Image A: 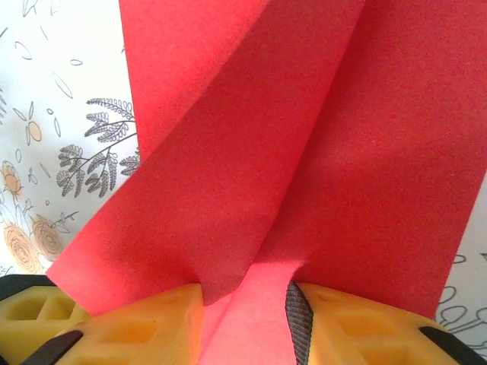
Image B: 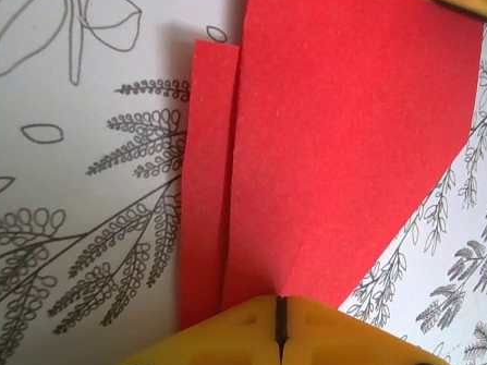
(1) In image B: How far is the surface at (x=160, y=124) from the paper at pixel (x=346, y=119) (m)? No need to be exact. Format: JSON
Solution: {"value_m": 0.05}
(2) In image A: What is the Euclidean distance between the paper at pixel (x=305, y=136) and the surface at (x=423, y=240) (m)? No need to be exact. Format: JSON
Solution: {"value_m": 0.04}
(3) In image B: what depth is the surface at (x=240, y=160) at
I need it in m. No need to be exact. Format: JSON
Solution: {"value_m": 0.08}
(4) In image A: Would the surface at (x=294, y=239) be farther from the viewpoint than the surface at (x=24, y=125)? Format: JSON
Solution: {"value": false}
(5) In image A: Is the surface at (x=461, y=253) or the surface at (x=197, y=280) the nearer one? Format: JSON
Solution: {"value": "surface at (x=461, y=253)"}
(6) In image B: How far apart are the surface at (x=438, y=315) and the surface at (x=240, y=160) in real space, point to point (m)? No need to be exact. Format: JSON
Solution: {"value_m": 0.11}
